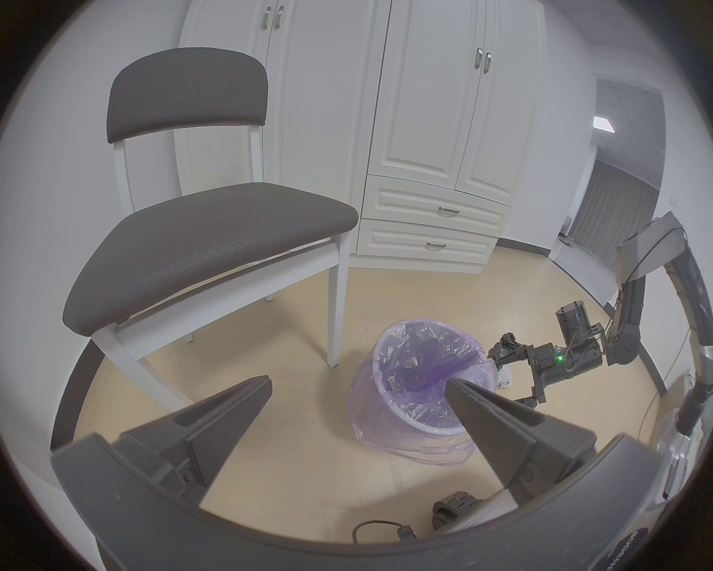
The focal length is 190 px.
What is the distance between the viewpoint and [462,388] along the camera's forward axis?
0.242 feet

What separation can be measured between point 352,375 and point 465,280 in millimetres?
849

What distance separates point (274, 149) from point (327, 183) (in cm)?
24.1

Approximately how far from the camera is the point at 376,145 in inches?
24.37

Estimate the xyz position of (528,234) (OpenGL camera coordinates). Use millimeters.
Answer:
(1794, 541, -1553)

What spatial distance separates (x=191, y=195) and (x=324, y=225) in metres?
0.34

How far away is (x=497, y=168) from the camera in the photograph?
2.241 feet

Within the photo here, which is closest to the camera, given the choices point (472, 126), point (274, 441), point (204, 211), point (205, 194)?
point (204, 211)

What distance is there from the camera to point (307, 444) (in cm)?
35.9

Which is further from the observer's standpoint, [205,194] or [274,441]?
[274,441]

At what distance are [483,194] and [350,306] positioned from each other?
81.3 centimetres

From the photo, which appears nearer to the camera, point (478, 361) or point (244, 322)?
point (478, 361)

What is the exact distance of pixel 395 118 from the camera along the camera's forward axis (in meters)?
0.56

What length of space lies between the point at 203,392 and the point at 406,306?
764 mm

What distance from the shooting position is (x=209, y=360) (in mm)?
475

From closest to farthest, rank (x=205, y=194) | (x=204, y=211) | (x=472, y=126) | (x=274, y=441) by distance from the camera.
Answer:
1. (x=204, y=211)
2. (x=205, y=194)
3. (x=274, y=441)
4. (x=472, y=126)

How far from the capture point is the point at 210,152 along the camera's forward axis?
0.53m

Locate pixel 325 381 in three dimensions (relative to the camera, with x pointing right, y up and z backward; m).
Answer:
(-0.085, -0.262, -0.496)

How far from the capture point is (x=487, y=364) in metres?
0.30

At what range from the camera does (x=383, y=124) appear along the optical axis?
0.57 metres

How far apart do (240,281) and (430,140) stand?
2.690 ft

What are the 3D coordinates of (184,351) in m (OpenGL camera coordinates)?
(-0.556, -0.210, -0.475)

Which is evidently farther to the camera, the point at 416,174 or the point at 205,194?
the point at 416,174
